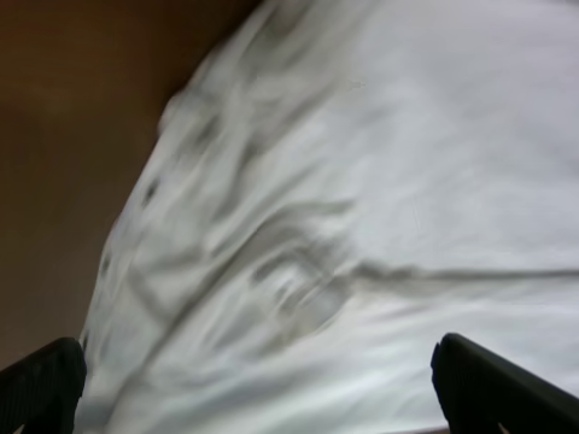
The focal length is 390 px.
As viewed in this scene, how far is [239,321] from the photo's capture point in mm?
287

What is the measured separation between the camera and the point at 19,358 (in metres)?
0.254

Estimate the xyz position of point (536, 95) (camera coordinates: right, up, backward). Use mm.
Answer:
(196, 97, -325)

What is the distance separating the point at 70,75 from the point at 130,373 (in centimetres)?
21.0

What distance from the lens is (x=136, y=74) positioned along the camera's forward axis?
256 mm

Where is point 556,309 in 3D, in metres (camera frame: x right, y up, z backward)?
(0.226, -0.078, -0.348)

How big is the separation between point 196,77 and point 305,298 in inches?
6.99

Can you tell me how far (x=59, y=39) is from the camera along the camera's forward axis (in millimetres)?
244

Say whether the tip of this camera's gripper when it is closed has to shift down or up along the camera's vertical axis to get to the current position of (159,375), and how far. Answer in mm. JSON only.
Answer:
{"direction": "down", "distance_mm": 82}

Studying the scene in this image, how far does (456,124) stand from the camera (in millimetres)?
312

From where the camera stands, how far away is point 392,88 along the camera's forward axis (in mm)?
298

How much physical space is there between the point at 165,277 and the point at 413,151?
20.7 centimetres

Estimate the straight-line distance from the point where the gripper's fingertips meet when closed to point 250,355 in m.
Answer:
0.209

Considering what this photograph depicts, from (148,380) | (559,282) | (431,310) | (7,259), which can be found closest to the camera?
(7,259)

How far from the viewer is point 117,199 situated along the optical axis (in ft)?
0.855

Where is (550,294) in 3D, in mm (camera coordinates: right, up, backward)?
(219, -66, -345)

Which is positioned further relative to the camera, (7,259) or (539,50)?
(539,50)

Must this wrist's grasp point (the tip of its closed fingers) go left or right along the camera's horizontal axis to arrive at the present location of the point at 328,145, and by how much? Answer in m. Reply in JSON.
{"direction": "right", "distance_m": 0.037}

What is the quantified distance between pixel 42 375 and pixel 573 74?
406 millimetres

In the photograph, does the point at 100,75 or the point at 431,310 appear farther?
the point at 431,310

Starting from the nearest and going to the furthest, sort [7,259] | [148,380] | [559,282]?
[7,259]
[148,380]
[559,282]

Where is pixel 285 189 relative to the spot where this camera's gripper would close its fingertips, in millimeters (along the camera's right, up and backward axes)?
(5, 54, -191)

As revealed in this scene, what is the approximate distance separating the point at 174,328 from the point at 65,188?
12.3cm

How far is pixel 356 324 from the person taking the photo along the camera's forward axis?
12.11 inches

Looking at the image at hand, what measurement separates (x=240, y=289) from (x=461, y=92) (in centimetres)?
22.6

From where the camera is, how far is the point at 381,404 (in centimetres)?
31.9

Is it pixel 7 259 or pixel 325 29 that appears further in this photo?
pixel 325 29
